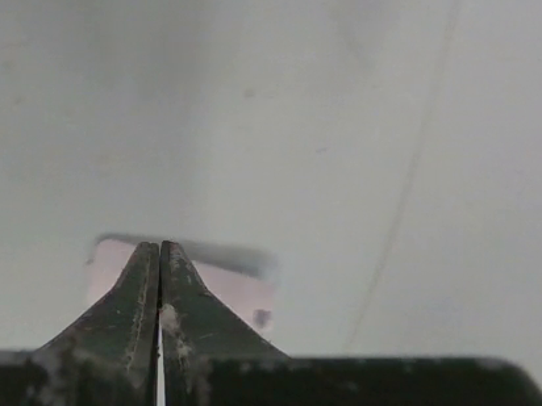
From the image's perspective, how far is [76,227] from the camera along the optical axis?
0.18 m

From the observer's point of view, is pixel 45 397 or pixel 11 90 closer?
pixel 45 397

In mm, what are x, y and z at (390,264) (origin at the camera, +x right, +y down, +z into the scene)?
(37, 20, 195)

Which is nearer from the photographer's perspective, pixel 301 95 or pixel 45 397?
pixel 45 397

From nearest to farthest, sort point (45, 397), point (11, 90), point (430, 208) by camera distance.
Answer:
point (45, 397) < point (11, 90) < point (430, 208)

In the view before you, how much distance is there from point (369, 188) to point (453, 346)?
64mm

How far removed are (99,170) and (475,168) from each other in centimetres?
11.7

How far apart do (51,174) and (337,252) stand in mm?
97

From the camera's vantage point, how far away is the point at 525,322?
0.676 ft

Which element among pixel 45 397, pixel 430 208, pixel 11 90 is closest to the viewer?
pixel 45 397

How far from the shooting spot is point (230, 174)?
0.18 m

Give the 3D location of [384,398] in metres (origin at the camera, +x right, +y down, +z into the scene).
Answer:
(0.006, 0.011, 0.035)

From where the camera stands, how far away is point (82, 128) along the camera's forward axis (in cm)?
17.1

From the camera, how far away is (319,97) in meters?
0.18

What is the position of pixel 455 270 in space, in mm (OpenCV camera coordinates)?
(58, 22, 198)

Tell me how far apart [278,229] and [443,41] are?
0.07m

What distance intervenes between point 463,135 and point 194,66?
0.08 metres

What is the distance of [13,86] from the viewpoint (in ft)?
0.54

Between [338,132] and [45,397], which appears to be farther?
[338,132]

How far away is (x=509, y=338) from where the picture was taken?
0.681 ft

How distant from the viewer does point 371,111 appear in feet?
0.59

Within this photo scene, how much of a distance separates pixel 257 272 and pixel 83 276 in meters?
0.06

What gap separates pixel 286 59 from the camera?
0.17 meters
